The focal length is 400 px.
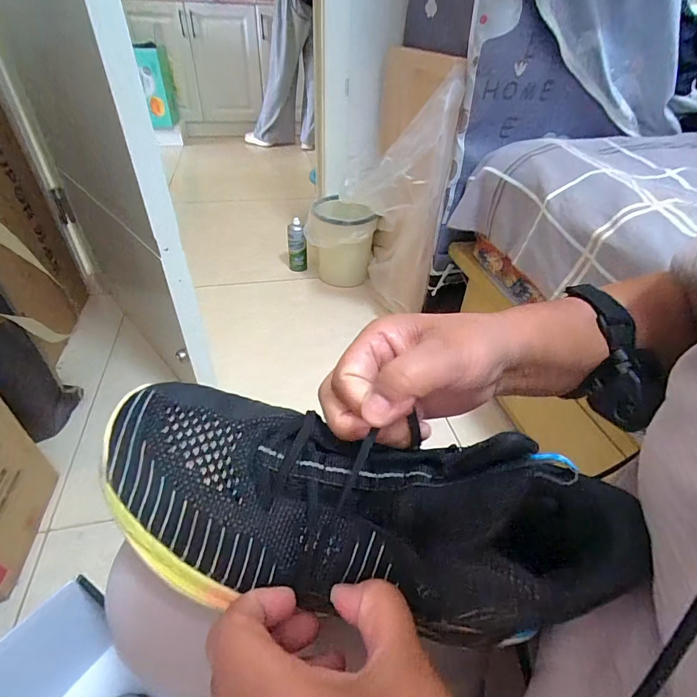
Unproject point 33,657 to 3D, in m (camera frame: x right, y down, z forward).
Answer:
(-0.239, 0.234, 0.304)

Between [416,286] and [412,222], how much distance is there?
183mm

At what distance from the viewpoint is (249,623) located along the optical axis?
0.527 feet

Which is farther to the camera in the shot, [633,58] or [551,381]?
[633,58]

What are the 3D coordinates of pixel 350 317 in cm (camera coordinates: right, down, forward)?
(0.6, -9.0, 117.2)

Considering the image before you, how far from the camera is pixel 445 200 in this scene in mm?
915

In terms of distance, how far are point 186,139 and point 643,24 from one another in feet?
7.916

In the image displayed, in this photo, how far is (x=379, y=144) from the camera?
3.573ft

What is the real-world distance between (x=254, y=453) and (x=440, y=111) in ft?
2.713

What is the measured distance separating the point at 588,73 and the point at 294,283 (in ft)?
2.977

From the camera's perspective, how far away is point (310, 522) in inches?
8.12

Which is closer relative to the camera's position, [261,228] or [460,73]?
[460,73]

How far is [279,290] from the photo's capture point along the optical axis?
128.8cm

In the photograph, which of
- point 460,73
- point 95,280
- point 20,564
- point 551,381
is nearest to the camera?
point 551,381

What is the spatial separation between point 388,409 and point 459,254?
2.872 ft

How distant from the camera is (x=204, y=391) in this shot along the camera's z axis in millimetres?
235

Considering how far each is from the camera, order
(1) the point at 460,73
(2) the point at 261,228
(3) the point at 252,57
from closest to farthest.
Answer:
1. (1) the point at 460,73
2. (2) the point at 261,228
3. (3) the point at 252,57

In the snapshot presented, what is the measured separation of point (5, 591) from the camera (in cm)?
61.0

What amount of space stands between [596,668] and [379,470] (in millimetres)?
135

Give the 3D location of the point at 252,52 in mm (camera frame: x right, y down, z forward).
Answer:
(-547, -1683, 2282)

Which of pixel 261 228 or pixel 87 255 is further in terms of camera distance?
pixel 261 228

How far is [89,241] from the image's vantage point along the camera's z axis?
4.066 ft

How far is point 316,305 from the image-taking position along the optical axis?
48.43 inches
